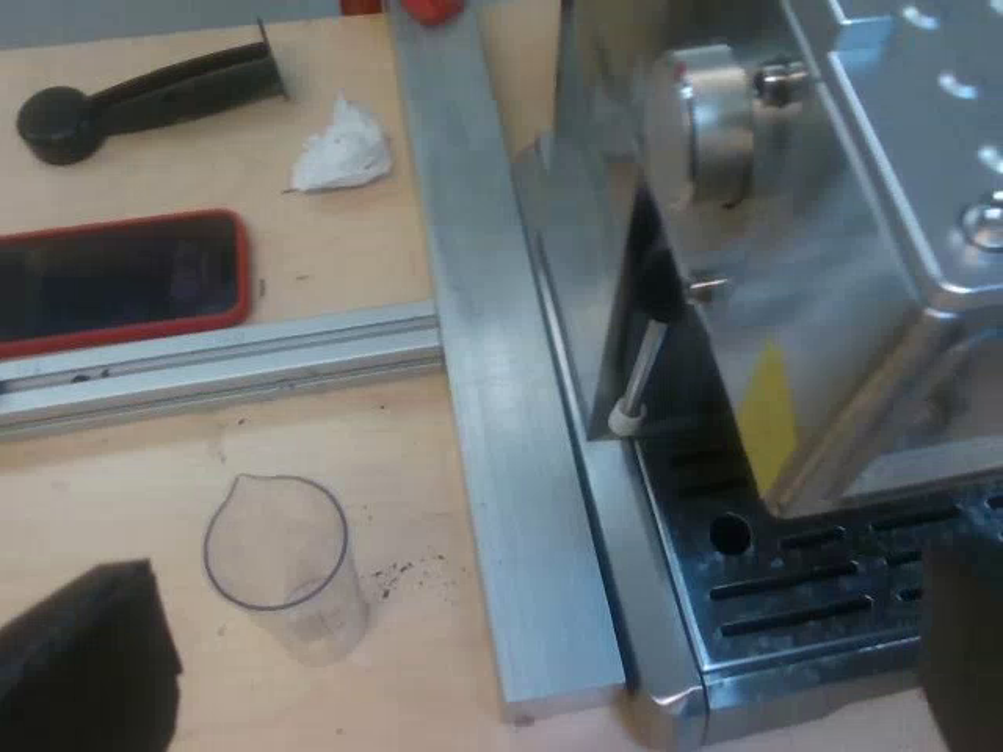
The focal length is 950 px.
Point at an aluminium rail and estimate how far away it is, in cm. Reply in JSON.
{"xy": [496, 408], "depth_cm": 44.8}
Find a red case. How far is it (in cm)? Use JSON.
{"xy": [118, 281], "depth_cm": 52.3}
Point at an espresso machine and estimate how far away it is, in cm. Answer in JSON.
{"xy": [817, 298], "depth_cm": 19.0}
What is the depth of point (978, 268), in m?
0.149
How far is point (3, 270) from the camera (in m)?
0.525
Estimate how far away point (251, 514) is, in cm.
37.0
